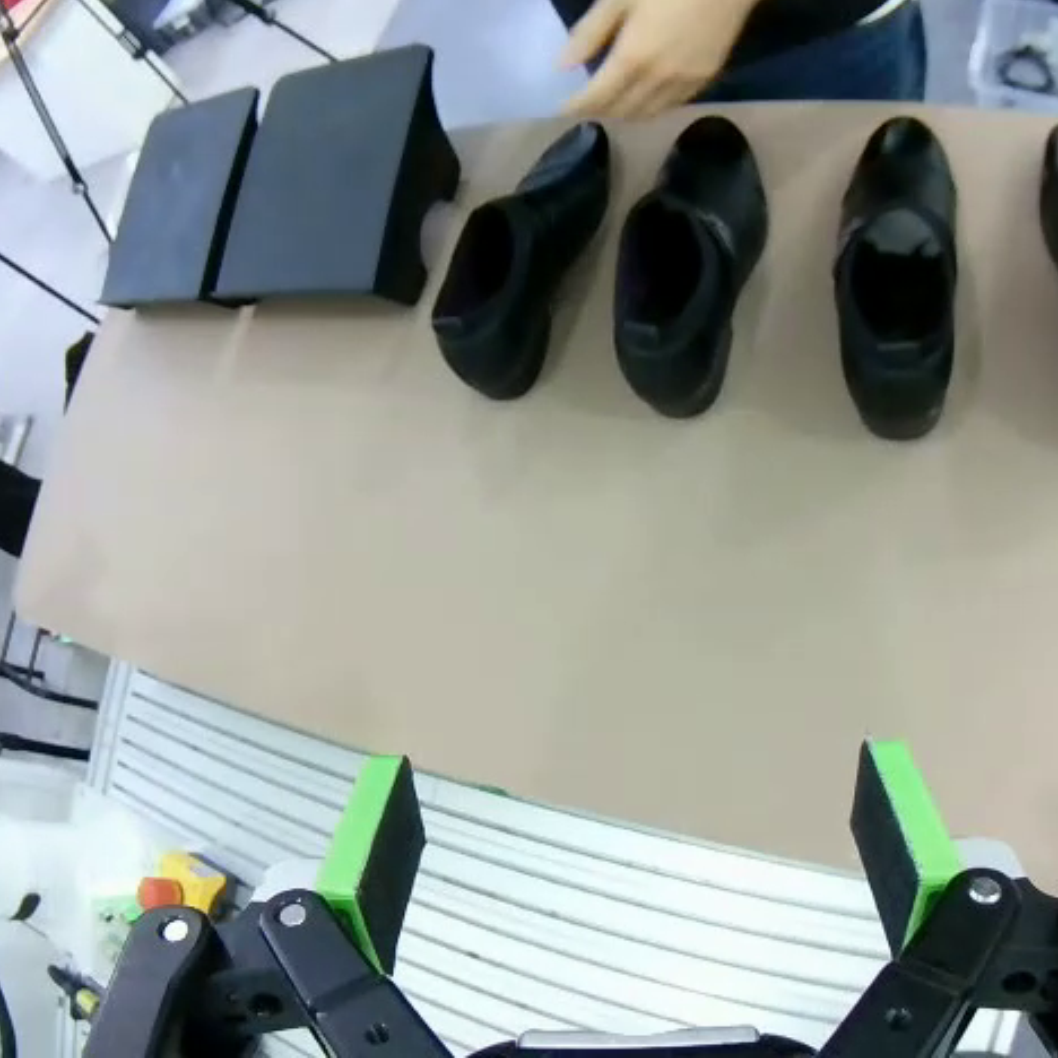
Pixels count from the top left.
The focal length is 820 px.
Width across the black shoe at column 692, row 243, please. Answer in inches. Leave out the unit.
3.5
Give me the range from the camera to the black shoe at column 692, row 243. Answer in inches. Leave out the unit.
21.1
